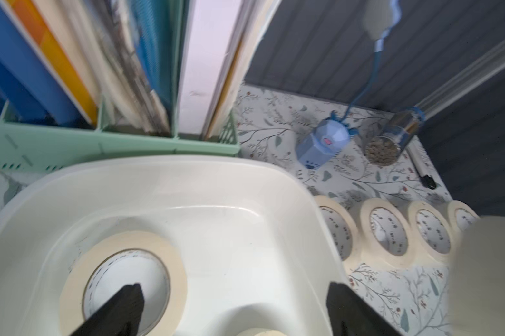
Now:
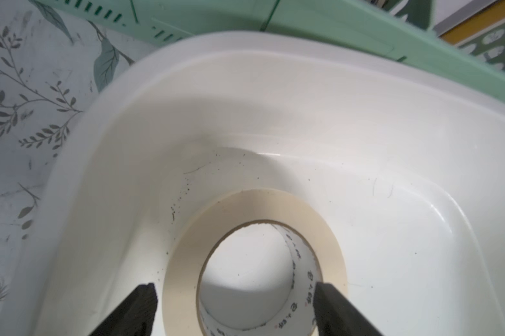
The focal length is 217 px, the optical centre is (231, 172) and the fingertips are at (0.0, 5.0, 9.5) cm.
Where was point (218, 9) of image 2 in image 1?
[75, 152]
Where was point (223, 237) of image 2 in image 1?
[96, 268]
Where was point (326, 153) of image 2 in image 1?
[173, 202]
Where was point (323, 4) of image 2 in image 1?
[121, 140]
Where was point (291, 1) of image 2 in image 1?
[107, 142]
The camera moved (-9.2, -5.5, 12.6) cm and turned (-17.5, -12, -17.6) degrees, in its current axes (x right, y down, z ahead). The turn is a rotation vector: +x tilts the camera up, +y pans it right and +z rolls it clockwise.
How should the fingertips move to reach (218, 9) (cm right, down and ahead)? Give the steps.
In image 1: (75, 152)
Lens distortion: small
Corrected for the turn = (75, 152) rotated by (17.5, 12, 17.6) degrees = (146, 48)
Disparity in x = 146 − 218 = -72 px
Pixels from centre = 146 − 231 = -85 px
Depth = (focal length × move right − pixels from centre × move ahead) ÷ disparity = (217 × (-9.2) − (-85) × 12.6) ÷ (-72) = (-1996.4 − (-1071)) ÷ (-72) = -925.4 ÷ (-72) = 12.9 cm
Right of the camera ≈ -0.8 cm
Down from the camera ≈ -9.1 cm
Offset = (right, down, depth) − fingertips = (-0.8, -9.1, 12.9) − (0.0, 5.0, 9.5) = (-0.8, -14.1, 3.4) cm
Is that point where the fingertips would close? no
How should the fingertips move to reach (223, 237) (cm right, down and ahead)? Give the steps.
In image 1: (96, 268)
Lens distortion: small
Corrected for the turn = (96, 268) rotated by (17.5, 12, 17.6) degrees = (148, 160)
Disparity in y = 160 − 237 = -77 px
Pixels from centre = 160 − 172 = -12 px
Depth = (focal length × move down − pixels from centre × move ahead) ÷ disparity = (217 × (-5.5) − (-12) × 12.6) ÷ (-77) = (-1193.5 − (-151.2)) ÷ (-77) = -1042.3 ÷ (-77) = 13.5 cm
Right of the camera ≈ -0.5 cm
Down from the camera ≈ 3.8 cm
Offset = (right, down, depth) − fingertips = (-0.5, 3.8, 13.5) − (0.0, 5.0, 9.5) = (-0.5, -1.2, 4.0) cm
Is that point where the fingertips would close? no
